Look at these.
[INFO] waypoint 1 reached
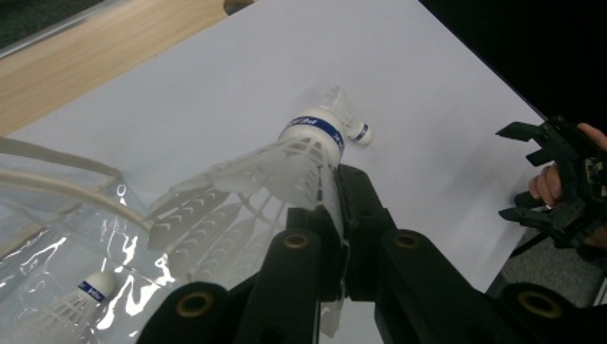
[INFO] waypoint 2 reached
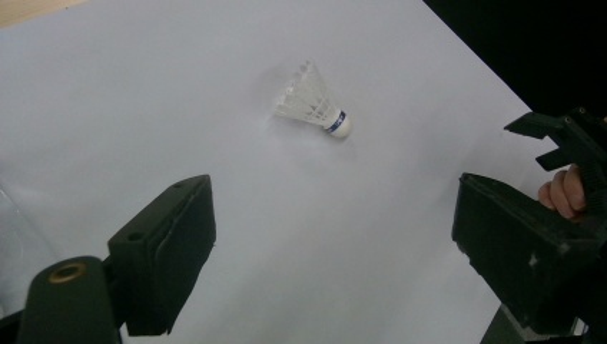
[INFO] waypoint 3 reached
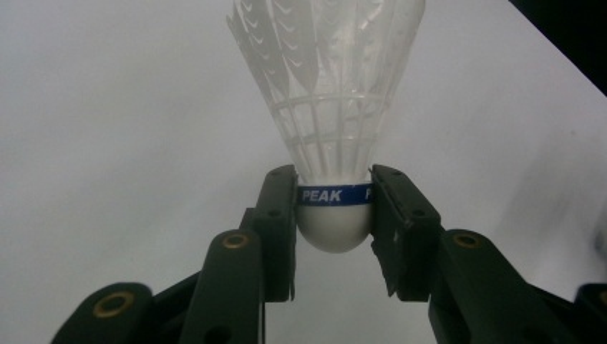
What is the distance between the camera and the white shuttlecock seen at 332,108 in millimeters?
78 millimeters

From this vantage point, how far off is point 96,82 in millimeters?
188 millimeters

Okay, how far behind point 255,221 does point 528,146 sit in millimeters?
203 millimeters

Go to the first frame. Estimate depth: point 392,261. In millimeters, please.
64 millimeters

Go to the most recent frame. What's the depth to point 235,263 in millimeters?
63 millimeters

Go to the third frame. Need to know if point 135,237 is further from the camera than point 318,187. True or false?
true

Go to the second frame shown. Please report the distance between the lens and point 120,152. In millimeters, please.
263 millimeters

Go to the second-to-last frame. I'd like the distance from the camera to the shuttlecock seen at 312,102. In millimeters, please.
290 millimeters

